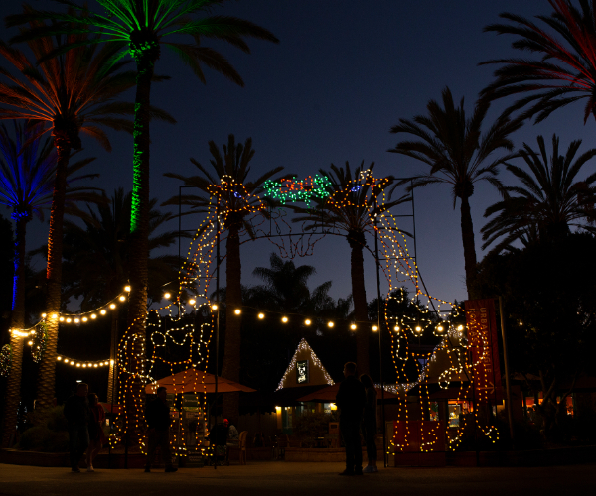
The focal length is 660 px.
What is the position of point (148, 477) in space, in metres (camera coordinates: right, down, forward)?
(-2.34, 3.60, 10.28)

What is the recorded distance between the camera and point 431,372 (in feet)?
107

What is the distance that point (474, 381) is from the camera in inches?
537

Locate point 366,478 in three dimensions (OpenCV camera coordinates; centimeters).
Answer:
(96, 326, 926)

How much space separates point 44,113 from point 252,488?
17.3 metres

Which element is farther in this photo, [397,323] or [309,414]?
[309,414]

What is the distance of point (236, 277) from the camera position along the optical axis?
24.9 m

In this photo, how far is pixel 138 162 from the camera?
17016mm

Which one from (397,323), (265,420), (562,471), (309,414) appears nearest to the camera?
(562,471)

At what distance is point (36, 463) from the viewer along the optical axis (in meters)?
14.6

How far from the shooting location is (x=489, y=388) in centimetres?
1358

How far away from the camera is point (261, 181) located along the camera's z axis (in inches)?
1037

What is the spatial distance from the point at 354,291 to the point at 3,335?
1796cm

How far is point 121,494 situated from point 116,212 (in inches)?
1032

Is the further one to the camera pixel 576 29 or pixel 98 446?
pixel 576 29

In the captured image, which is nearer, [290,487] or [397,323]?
[290,487]

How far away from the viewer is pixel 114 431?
16.4 m

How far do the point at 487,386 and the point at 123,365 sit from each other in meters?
8.54

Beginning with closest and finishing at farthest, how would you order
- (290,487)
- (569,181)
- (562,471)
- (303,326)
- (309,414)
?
(290,487) → (562,471) → (309,414) → (569,181) → (303,326)

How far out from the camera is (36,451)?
1510cm

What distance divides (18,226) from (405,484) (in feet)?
69.1

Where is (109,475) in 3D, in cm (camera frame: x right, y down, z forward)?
(-308, 373, 1073)

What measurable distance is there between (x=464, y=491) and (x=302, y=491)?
1.83 metres
